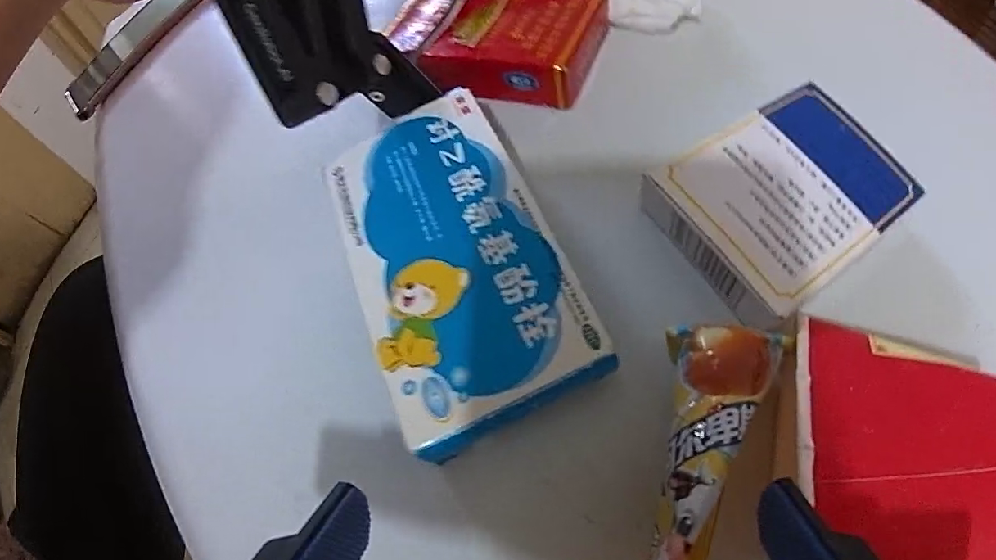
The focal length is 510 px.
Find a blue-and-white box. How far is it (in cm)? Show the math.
Location: (481, 320)
Opposite edges: (366, 320), (545, 223)
Size in pixels = √((545 - 366)² + (320 - 223)²) = 204 px
Actual size ≈ 5.8 cm
Depth = focal length · actual size / size in pixels = 510 · 5.8 / 204 = 14.5 cm
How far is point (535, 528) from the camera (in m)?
0.135
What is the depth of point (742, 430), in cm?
11.1
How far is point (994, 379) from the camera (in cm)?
10.3
